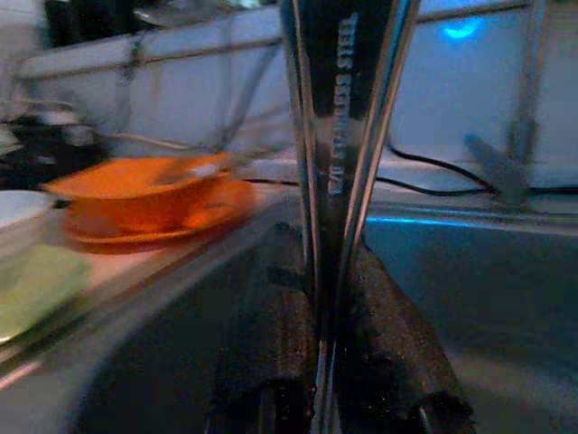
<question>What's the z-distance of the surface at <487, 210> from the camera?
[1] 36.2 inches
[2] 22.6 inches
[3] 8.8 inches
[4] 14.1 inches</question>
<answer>[4] 14.1 inches</answer>
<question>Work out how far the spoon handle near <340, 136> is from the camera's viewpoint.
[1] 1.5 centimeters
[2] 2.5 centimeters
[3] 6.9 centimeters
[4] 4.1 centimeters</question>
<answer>[3] 6.9 centimeters</answer>
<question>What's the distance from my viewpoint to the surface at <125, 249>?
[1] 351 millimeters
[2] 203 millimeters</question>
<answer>[1] 351 millimeters</answer>
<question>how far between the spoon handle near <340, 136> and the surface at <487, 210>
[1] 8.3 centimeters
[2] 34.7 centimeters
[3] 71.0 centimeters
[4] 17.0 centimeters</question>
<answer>[2] 34.7 centimeters</answer>
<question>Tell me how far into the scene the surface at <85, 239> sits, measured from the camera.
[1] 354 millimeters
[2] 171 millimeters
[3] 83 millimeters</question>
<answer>[1] 354 millimeters</answer>
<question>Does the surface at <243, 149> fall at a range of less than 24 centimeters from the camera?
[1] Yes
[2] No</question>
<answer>[2] No</answer>
